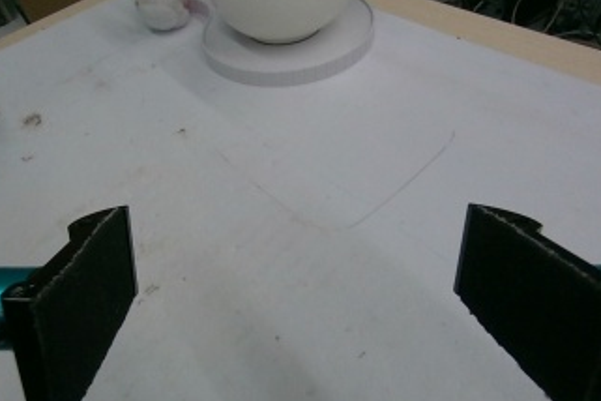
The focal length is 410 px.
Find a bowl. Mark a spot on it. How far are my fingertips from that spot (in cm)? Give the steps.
Where the fingertips would meet: at (284, 242), depth: about 11.2 cm
Bowl: at (281, 10), depth: about 32.2 cm
Forward = object depth - fingertip depth = 32.2 - 11.2 = 21.0 cm
Right of the fingertips: about 1.5 cm
Down from the fingertips: about -16.9 cm
Straight-line distance = sqrt(forward^2 + right^2 + down^2) = sqrt(21.0^2 + 1.5^2 + (-16.9)^2) = 27.0 cm
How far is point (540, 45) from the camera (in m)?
0.35
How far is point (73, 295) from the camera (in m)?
0.07
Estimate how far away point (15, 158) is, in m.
0.35
